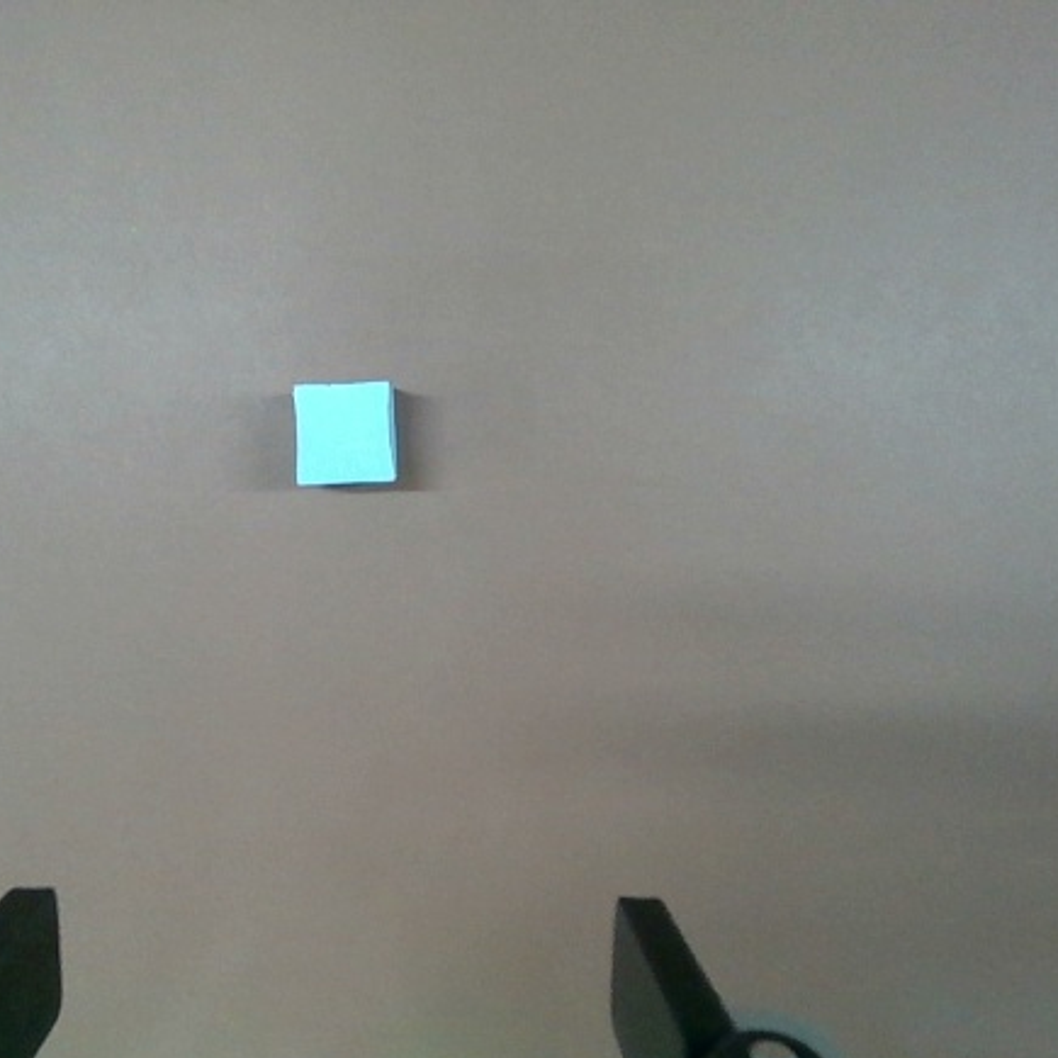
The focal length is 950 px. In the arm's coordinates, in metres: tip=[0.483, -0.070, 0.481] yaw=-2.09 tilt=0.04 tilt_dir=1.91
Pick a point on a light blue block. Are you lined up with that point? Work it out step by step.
Light blue block: pixel (344, 419)
Going straight down, the gripper lands at: (400, 602)
Error right in the image: about -0.031 m
Error up in the image: about 0.121 m
Image right, in the arm's axes = (cos(yaw), sin(yaw)) = (cos(-2.09), sin(-2.09)) = (-0.496, -0.868)
Image up, in the arm's axes = (-sin(yaw), cos(yaw)) = (0.868, -0.496)
Move = error right * image right + error up * image up = -0.031 * (-0.496, -0.868) + 0.121 * (0.868, -0.496) = (0.120, -0.033) m
Goal = tip + move = (0.483, -0.070) + (0.120, -0.033) = (0.603, -0.103) m
Length of the move = sqrt(0.120^2 + (-0.033)^2) = 0.124 m
Lined up (within 0.02 m)? 0.124 >= 0.02, so no
